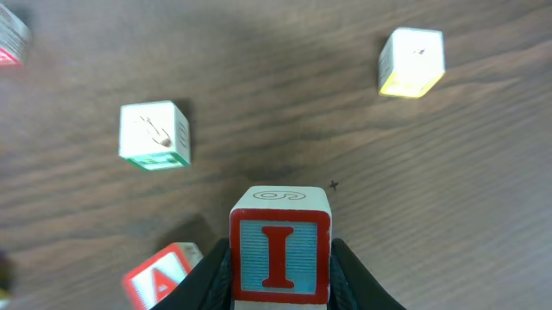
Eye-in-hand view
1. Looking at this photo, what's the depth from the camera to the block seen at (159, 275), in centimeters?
13.2 cm
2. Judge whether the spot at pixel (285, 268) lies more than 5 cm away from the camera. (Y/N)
Y
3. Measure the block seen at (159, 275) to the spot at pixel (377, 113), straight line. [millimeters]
163 mm
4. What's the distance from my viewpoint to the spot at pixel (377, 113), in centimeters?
19.3 cm
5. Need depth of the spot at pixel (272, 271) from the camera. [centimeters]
8.2 cm
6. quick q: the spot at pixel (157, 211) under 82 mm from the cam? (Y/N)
N
